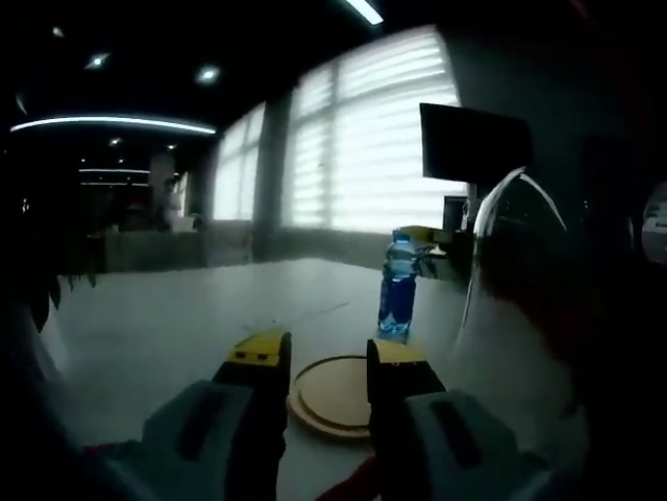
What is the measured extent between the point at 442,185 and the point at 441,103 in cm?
60.2

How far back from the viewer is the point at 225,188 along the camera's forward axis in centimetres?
333.1

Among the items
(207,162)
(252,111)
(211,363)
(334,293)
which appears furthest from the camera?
(207,162)

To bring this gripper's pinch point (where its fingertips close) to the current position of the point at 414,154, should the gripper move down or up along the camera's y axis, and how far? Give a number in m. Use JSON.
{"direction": "up", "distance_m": 0.665}

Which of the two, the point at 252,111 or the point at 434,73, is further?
the point at 252,111

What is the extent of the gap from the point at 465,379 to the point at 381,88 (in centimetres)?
193.2

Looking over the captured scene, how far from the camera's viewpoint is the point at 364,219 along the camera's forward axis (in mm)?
1664

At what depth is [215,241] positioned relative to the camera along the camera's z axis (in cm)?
189.3

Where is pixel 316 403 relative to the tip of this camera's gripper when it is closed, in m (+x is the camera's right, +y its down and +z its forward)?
(-0.025, 0.135, 0.084)

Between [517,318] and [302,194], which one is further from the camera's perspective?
[302,194]

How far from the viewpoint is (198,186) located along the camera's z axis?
404.4 cm

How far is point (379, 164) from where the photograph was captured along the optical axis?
1.546 m

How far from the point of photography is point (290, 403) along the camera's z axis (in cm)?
21.1

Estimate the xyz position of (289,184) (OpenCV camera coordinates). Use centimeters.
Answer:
(-53.1, -63.0, 221.5)

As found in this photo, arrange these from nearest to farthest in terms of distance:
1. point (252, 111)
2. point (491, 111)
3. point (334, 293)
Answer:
point (334, 293), point (491, 111), point (252, 111)

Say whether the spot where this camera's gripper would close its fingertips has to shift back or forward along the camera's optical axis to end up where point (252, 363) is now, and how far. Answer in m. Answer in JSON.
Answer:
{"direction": "back", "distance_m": 0.043}

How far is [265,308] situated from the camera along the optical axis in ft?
1.762

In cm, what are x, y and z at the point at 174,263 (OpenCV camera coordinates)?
(-76.3, 8.8, 80.6)

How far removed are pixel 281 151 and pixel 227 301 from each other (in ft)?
7.056

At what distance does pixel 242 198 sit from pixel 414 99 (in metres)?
2.554

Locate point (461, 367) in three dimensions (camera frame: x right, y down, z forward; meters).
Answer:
(0.199, 0.202, 0.280)

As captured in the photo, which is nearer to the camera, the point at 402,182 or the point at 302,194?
the point at 402,182

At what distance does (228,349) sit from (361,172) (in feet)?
5.149

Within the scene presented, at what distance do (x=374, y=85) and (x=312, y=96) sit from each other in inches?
31.43

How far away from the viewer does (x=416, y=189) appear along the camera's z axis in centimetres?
138.8

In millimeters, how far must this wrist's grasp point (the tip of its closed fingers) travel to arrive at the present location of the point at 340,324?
377

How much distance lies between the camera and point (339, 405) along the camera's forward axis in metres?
0.206
